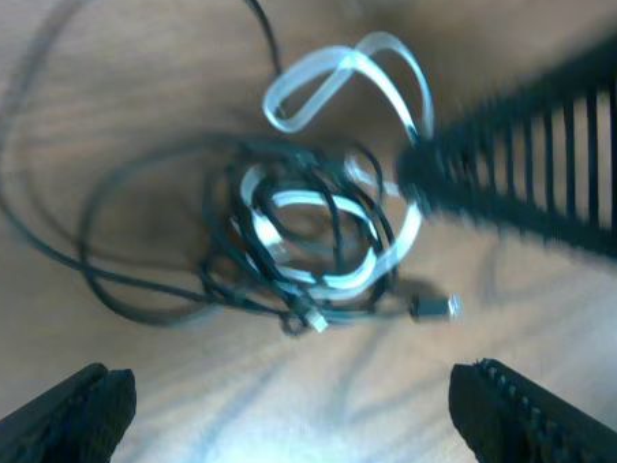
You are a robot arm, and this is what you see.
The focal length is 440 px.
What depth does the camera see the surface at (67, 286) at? 26 centimetres.
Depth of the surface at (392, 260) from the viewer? 31 centimetres.
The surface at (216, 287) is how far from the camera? 28 centimetres.
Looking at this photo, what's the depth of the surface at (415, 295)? 31 centimetres.
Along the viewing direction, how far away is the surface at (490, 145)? 13 centimetres.
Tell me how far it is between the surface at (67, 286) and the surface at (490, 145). 25 centimetres.
